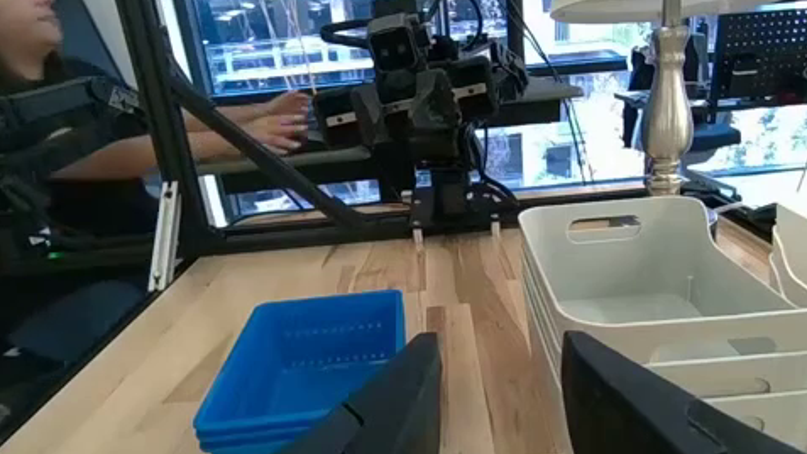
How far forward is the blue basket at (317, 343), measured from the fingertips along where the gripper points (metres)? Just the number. 0.294
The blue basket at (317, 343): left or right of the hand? left
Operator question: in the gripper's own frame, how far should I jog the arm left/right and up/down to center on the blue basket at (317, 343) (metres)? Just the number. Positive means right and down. [-0.117, 0.161]
